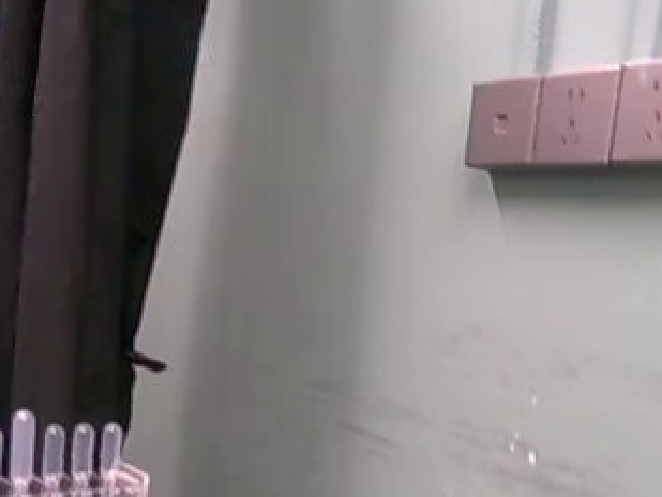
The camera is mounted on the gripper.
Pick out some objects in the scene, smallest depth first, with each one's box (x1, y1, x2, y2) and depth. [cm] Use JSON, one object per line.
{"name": "pink wall socket", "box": [531, 66, 621, 167], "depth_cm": 77.6}
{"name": "pink wall socket", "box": [465, 79, 540, 169], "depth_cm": 84.3}

